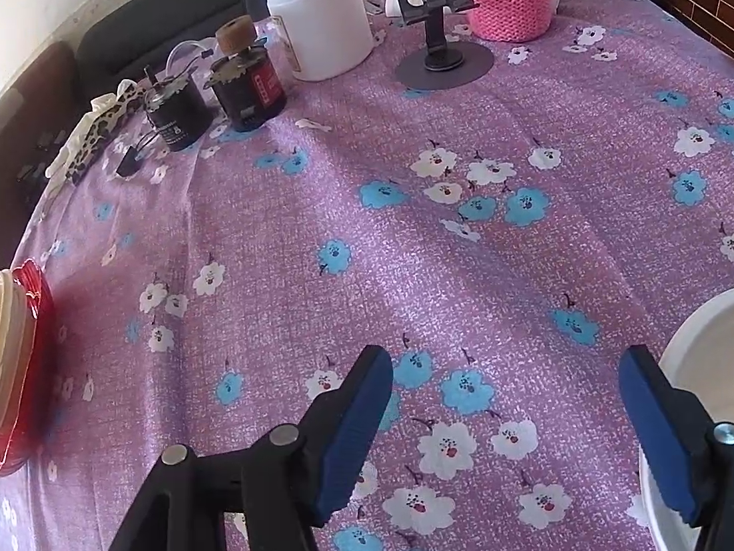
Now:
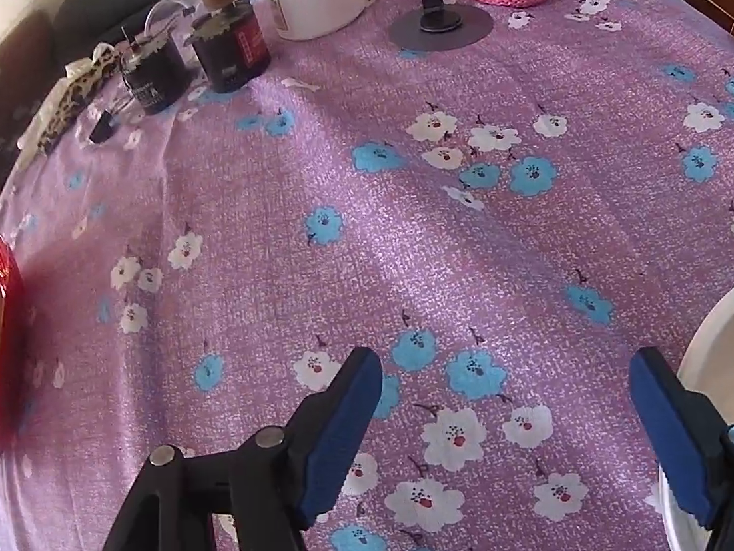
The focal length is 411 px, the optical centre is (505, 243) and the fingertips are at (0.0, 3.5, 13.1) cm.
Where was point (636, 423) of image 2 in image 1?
[617, 433]
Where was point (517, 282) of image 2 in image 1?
[504, 306]
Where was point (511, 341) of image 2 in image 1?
[498, 360]
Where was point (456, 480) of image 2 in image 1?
[448, 488]
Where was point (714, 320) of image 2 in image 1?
[680, 340]
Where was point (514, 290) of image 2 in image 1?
[501, 314]
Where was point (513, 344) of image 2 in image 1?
[501, 363]
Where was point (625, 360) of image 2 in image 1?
[605, 376]
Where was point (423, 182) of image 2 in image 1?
[423, 217]
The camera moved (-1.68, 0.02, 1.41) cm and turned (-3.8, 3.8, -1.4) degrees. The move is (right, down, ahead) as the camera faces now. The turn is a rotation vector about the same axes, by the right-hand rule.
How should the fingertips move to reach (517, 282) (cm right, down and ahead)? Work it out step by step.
In image 1: (504, 306)
Lens distortion: small
Without the rotation = (504, 306) rotated by (3.8, -3.8, 1.4) degrees = (476, 278)
Shift in x = 476 − 517 = -41 px
Pixels from centre = 476 − 505 = -29 px
Depth = (focal length × move right − pixels from centre × move ahead) / shift = (411 × (-1.68) − (-29) × 1.41) / (-41) = (-690.48 − (-40.89)) / (-41) = -649.59 / (-41) = 15.8 cm
Right of the camera = (x − centre x) × depth / focal length = (517 − 505) × 15.8 / 411 = 0.5 cm
Down from the camera = (y − centre y) × depth / focal length = (282 − 243) × 15.8 / 411 = 1.5 cm
Offset = (right, down, depth) − fingertips = (0.5, 1.5, 15.8) − (0.0, 3.5, 13.1) = (0.5, -2.0, 2.7) cm
Is that point where the fingertips would close? no
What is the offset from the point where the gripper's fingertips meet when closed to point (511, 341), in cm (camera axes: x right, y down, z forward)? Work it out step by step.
In image 1: (498, 360)
Lens distortion: small
Without the rotation = (498, 360) rotated by (3.8, -3.8, 1.4) degrees = (469, 331)
Shift in x = 469 − 511 = -42 px
Pixels from centre = 469 − 505 = -36 px
Depth = (focal length × move right − pixels from centre × move ahead) / shift = (411 × (-1.68) − (-36) × 1.41) / (-42) = (-690.48 − (-50.76)) / (-42) = -639.72 / (-42) = 15.2 cm
Right of the camera = (x − centre x) × depth / focal length = (511 − 505) × 15.2 / 411 = 0.2 cm
Down from the camera = (y − centre y) × depth / focal length = (341 − 243) × 15.2 / 411 = 3.6 cm
Offset = (right, down, depth) − fingertips = (0.2, 3.6, 15.2) − (0.0, 3.5, 13.1) = (0.2, 0.1, 2.1) cm
Is that point where the fingertips would close? no
